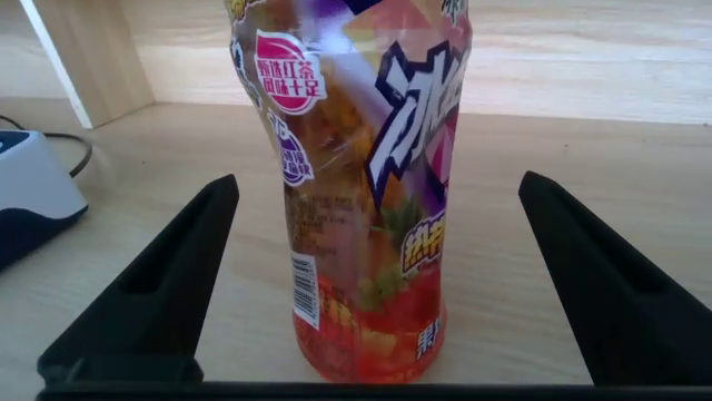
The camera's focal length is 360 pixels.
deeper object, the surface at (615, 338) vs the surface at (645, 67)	the surface at (645, 67)
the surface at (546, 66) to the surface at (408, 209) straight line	13.4 inches
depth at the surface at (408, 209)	4.0 inches
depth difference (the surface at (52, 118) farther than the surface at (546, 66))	5.9 inches
